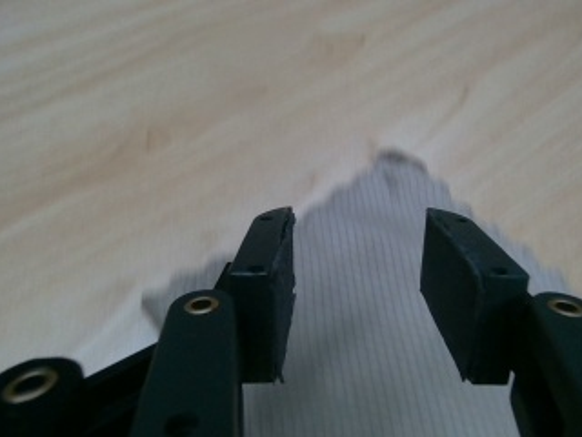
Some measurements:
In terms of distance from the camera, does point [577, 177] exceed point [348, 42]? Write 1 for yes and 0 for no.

0

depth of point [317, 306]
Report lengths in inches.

5.6 in

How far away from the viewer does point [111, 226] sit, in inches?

6.4 in

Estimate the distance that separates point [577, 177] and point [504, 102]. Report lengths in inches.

2.0 in

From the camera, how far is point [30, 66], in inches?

8.3 in

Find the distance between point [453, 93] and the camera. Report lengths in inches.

7.7 in

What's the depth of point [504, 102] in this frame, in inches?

7.5 in

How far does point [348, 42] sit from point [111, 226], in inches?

6.1 in

